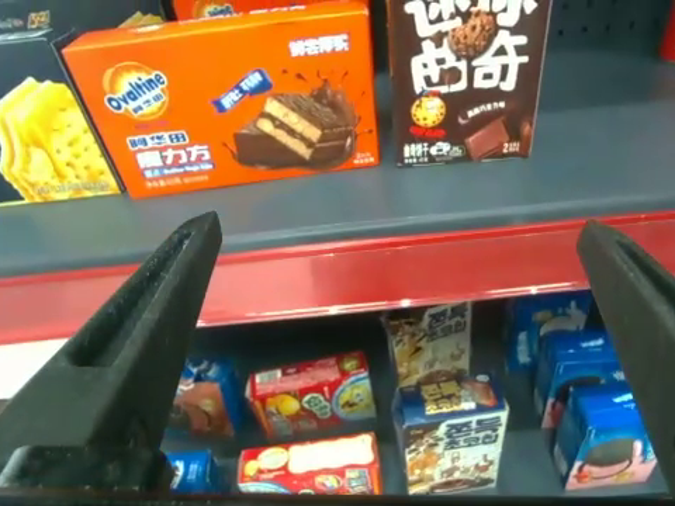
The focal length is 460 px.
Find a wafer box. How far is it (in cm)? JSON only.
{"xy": [4, 142], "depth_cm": 30.0}
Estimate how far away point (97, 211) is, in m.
0.31
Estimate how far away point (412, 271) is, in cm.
26.1
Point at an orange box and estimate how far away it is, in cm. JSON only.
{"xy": [229, 99], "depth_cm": 27.8}
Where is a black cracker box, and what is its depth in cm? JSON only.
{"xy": [467, 42], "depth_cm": 26.5}
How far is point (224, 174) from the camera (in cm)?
31.1
